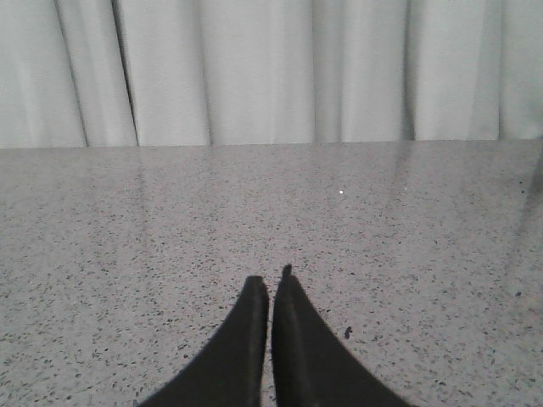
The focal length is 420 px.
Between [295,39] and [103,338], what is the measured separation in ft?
1.49

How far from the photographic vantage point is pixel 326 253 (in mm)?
333

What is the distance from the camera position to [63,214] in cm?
41.0

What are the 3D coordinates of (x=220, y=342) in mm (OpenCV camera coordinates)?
(-10, 29, 78)

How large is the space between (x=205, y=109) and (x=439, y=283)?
435 millimetres

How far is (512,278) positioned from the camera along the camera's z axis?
11.75 inches

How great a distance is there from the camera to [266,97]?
0.61 meters

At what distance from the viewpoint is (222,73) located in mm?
626

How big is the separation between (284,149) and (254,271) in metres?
0.32

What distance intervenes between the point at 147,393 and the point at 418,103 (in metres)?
0.57

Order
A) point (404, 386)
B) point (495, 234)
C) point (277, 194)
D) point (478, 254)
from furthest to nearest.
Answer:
point (277, 194)
point (495, 234)
point (478, 254)
point (404, 386)

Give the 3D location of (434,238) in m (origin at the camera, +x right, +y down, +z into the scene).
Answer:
(0.137, 0.044, 0.355)

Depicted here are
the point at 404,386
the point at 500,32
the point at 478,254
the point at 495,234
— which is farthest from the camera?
the point at 500,32

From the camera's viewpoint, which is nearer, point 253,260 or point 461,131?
point 253,260

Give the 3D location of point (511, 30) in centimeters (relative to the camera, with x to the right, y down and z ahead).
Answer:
(35.8, -23.5, 63.2)

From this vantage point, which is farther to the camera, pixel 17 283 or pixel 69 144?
pixel 69 144

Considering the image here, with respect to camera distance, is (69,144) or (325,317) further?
(69,144)

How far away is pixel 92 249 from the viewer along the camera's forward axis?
0.34m

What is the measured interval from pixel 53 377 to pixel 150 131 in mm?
444

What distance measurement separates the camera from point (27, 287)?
0.973 ft

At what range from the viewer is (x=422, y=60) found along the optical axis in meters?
0.62

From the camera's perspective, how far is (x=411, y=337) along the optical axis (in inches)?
9.64

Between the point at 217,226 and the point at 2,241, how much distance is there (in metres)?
0.18
